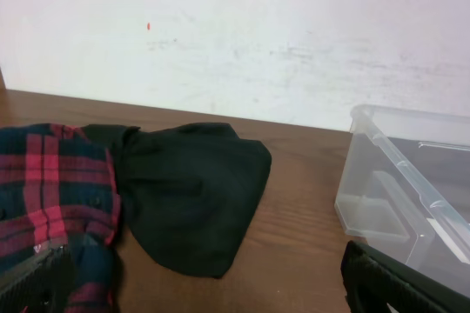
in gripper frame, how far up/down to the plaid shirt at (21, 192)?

down by 6.3 centimetres

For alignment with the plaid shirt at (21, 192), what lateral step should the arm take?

left by 15.7 centimetres

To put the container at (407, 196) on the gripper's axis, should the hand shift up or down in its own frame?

down

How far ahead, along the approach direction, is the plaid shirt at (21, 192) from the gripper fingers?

13.4 centimetres

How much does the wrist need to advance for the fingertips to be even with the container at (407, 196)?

12.3 centimetres

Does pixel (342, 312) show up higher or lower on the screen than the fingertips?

lower

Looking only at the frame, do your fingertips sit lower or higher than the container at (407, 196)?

lower

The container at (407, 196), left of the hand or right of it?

right

